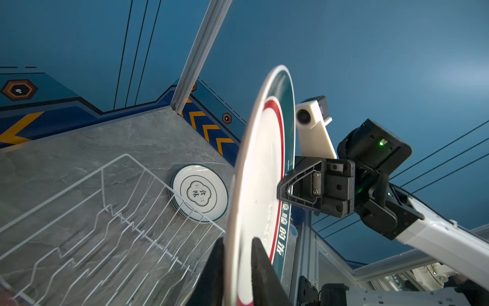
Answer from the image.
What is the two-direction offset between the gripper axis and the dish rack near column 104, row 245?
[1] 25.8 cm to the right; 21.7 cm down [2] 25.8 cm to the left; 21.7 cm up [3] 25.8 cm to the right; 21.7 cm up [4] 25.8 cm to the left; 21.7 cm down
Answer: [4] 25.8 cm to the left; 21.7 cm down
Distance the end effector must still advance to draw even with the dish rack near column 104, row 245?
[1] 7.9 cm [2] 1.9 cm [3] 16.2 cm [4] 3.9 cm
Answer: [3] 16.2 cm
